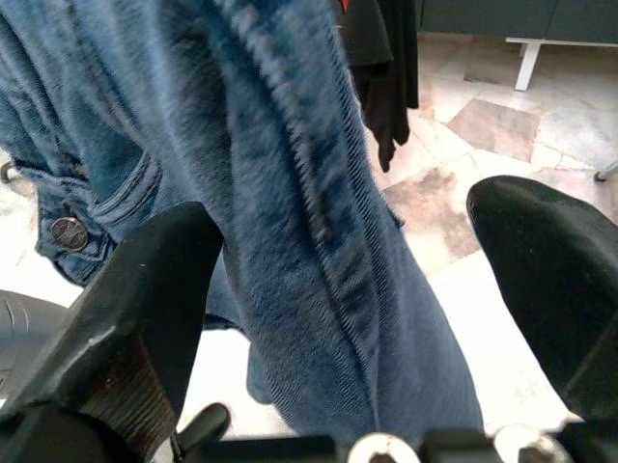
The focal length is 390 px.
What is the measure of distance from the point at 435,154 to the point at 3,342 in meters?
0.996

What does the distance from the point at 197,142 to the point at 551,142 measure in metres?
1.188

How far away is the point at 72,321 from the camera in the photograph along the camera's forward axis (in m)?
0.060

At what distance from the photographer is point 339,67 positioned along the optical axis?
6.9cm

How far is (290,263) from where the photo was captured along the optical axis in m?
0.081

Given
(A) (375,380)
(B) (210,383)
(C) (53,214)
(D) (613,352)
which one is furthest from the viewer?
(B) (210,383)

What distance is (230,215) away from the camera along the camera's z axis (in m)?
0.082

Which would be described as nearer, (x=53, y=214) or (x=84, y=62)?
(x=84, y=62)

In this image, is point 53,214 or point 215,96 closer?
point 215,96

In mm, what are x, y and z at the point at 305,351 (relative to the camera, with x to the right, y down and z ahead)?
(-1, 32, 97)

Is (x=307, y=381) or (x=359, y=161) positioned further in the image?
(x=307, y=381)

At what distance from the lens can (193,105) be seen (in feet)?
0.236

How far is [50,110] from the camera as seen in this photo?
0.417 ft

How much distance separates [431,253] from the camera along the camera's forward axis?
89.7 centimetres

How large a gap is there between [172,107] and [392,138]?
836mm

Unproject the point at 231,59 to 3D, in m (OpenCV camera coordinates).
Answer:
(-0.013, -0.027, 0.064)

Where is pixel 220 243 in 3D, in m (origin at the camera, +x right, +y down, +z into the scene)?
(-0.020, 0.004, 0.088)

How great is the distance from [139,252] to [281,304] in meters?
0.033

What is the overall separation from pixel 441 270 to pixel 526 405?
0.987ft

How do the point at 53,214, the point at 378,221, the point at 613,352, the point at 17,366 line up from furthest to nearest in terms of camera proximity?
the point at 17,366, the point at 53,214, the point at 378,221, the point at 613,352

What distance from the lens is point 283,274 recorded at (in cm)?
8.3

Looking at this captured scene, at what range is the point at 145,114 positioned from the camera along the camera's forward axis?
8.8 cm

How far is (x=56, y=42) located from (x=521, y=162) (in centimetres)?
110.8
